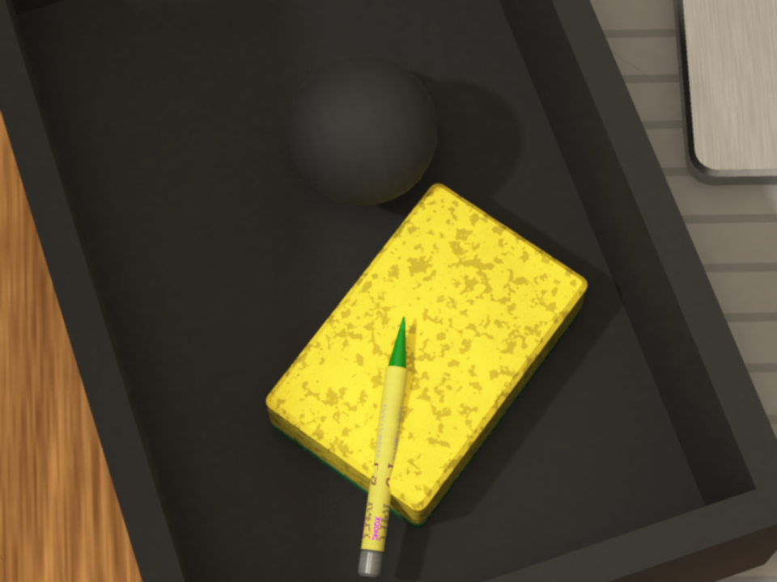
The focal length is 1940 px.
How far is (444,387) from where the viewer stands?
25.82 inches

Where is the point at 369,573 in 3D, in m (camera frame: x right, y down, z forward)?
(-0.006, 0.093, 0.638)

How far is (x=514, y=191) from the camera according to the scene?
2.338 feet

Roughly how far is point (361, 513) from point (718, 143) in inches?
7.42

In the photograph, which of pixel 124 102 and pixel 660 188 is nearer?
pixel 660 188

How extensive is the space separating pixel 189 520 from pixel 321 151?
13.6cm

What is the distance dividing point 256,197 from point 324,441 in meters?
0.108

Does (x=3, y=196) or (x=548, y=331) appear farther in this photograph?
(x=3, y=196)

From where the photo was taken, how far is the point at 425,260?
26.45 inches

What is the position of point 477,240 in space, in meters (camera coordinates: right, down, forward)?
(0.031, -0.018, 0.674)

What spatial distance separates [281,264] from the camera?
70.3 cm

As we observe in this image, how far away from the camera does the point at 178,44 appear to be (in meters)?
0.734

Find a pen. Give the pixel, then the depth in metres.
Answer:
(384, 458), 0.645 metres

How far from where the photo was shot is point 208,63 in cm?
73.1

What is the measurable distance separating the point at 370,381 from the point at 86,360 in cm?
9.9

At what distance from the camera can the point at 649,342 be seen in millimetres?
676

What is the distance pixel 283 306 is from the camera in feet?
2.288
